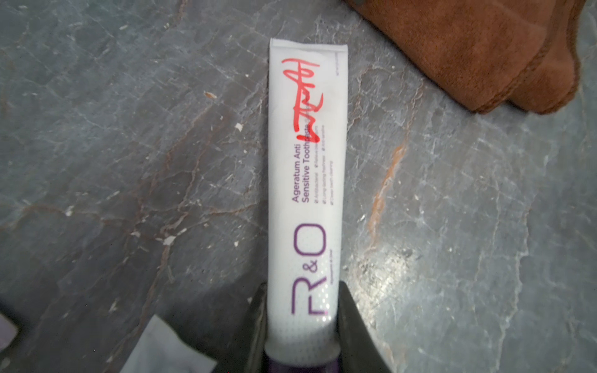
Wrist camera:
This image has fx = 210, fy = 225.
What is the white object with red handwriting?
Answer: A tube of toothpaste
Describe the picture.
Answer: A white R&O toothpaste tube marked with red writing lies between dark gripper fingers on a grey marbled surface, with a brown soft item at the top right.
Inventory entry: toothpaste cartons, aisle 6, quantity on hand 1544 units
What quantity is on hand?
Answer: 1544 units
Depth of the spot at pixel (446,77) from the viewer in cm? Use a full sentence.
Answer: Seen from the camera, the spot at pixel (446,77) lies at a depth of 12.9 centimeters.
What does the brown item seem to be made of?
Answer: Suede-like fabric or leather
The toothpaste tube near (307,193) — depth in cm? Use a full sentence.
Answer: The distance from the camera to the toothpaste tube near (307,193) is 9.2 centimeters.
